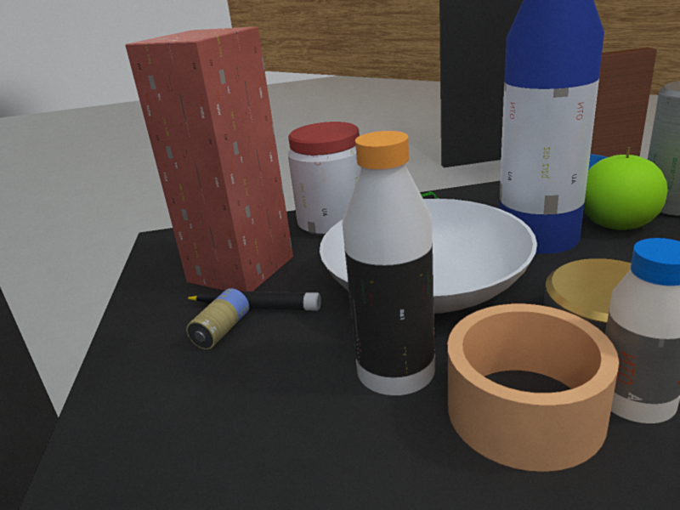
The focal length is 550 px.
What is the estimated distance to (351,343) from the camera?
0.420m

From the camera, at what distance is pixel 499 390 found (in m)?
0.293

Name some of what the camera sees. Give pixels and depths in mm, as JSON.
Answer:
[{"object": "box", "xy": [215, 153], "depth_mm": 437}, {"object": "bottle", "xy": [648, 333], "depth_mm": 299}, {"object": "marker", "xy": [273, 300], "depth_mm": 464}]

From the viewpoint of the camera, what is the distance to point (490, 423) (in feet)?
0.988

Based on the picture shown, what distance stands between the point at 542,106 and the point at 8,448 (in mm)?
667

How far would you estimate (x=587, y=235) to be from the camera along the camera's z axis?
1.757ft

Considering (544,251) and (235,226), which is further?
(544,251)

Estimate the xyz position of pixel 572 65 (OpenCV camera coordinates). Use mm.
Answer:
(183, -149, 435)

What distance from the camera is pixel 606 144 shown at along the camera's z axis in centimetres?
172.2

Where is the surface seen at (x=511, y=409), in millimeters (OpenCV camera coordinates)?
(89, 80, 288)

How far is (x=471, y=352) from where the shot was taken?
0.355m

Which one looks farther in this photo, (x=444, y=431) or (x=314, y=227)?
(x=314, y=227)

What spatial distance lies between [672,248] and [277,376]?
0.852ft

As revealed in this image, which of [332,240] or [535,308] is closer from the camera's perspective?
[535,308]

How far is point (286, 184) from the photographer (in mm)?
2507

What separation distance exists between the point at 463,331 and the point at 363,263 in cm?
7.7

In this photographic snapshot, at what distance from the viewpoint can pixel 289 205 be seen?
2.287 metres

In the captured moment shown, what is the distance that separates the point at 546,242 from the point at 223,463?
1.122 ft
